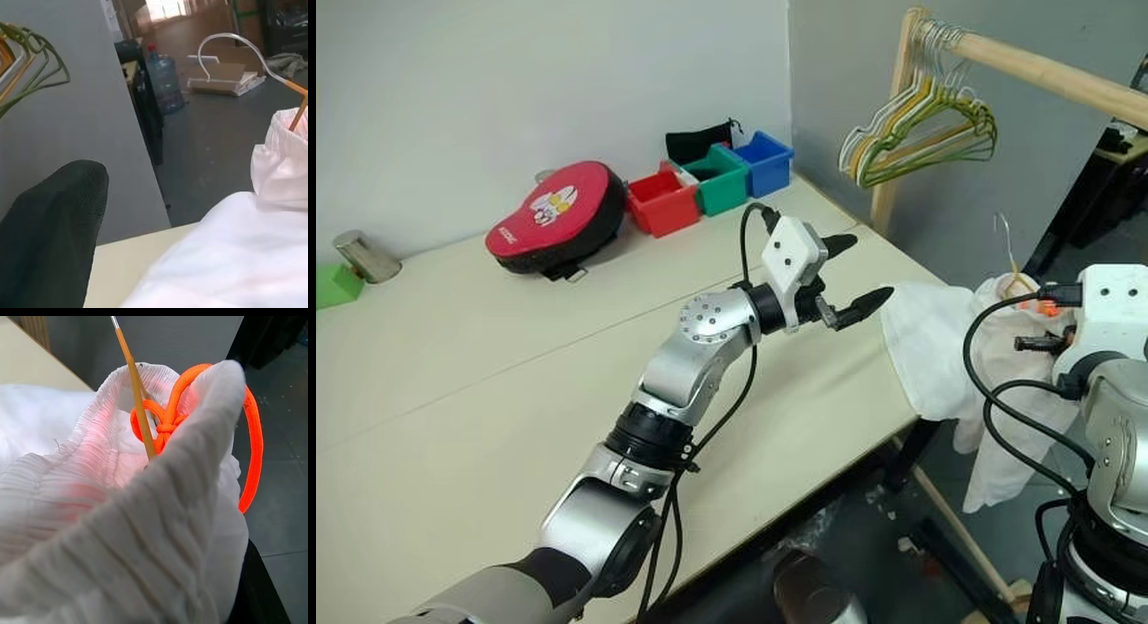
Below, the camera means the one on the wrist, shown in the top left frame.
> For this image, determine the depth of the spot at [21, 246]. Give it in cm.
6.8 cm.
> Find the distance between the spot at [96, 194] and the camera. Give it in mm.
95 mm.
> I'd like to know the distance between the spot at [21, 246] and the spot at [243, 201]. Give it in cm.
28.4 cm.
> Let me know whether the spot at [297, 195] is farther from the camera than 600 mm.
No.
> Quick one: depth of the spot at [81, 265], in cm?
8.4 cm.
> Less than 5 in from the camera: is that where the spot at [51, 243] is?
Yes.
